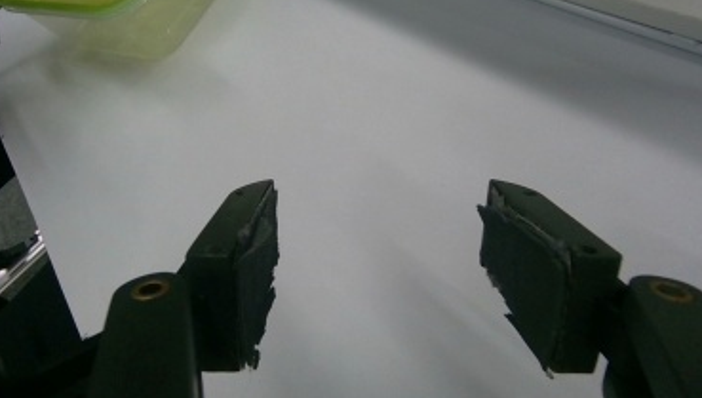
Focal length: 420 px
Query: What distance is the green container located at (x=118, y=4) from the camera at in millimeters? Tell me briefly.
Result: Somewhere near 233 millimeters.
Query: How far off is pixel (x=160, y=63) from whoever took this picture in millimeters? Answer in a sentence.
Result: It's 279 millimeters away.
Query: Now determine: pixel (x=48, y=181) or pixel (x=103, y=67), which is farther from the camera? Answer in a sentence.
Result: Pixel (x=103, y=67) is deeper.
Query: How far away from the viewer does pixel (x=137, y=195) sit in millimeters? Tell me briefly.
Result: Close to 229 millimeters.
